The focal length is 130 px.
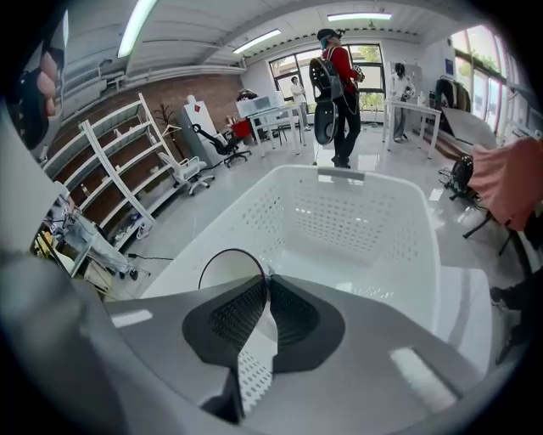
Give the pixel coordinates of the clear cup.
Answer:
(222, 273)

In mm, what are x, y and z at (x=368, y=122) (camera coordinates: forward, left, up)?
(2861, -2989, 2779)

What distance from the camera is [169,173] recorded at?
239.4 cm

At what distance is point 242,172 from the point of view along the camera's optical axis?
2.071 meters

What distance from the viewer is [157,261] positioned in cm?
107.0

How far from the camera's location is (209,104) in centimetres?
277.0

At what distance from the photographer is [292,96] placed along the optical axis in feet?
11.371

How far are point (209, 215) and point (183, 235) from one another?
382mm

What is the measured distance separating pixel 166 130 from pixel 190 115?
584mm

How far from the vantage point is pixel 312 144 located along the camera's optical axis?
2.289 metres

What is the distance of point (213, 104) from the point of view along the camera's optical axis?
2.871m

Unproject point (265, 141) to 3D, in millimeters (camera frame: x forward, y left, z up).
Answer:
(3343, 138, 2035)

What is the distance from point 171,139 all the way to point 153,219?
1.632m

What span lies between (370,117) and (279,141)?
2.964 meters

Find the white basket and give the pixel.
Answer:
[356, 217]

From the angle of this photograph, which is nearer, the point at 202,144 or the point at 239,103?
the point at 239,103

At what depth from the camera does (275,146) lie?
272.7 cm

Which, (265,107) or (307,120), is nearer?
(265,107)

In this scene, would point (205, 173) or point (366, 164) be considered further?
point (205, 173)
